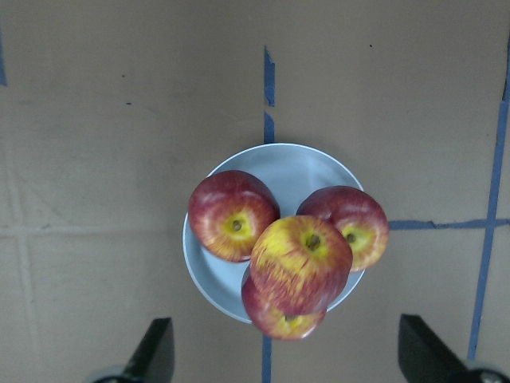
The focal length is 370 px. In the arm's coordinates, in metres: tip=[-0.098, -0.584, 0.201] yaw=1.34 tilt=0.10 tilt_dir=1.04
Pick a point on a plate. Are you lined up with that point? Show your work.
Plate: pixel (295, 164)
Spot straight below the gripper: (262, 260)
Error right in the image ≈ 0.043 m
Error up in the image ≈ 0.058 m
Image right, in the arm's axes = (cos(yaw), sin(yaw)) = (cos(1.34), sin(1.34)) = (0.229, 0.973)
Image up, in the arm's axes = (-sin(yaw), cos(yaw)) = (-0.973, 0.229)
Move = error right × image right + error up × image up = 0.043 × (0.229, 0.973) + 0.058 × (-0.973, 0.229) = (-0.047, 0.055) m
Target = tip + move = (-0.098, -0.584) + (-0.047, 0.055) = (-0.145, -0.529) m
Length of the move = √((-0.047)² + 0.055²) = 0.072 m
Lined up (within 0.02 m)? 0.072 ≥ 0.02, so no
